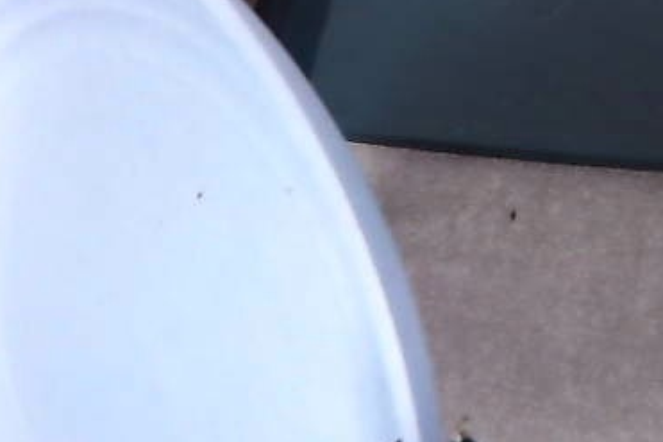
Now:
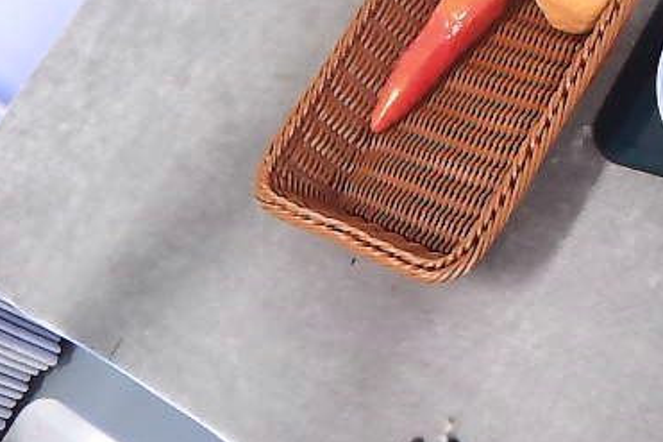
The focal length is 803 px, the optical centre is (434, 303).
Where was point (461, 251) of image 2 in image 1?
hidden
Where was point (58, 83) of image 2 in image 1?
out of view
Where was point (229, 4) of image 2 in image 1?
out of view
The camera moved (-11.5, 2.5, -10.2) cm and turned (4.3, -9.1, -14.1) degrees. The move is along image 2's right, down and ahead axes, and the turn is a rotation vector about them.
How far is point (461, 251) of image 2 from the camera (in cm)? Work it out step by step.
Same point in image 1: hidden, so can't triangulate
Estimated depth ≈ 46.5 cm
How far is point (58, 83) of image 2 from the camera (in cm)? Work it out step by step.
Same point in image 1: out of view, so can't triangulate
Estimated depth ≈ 80.0 cm
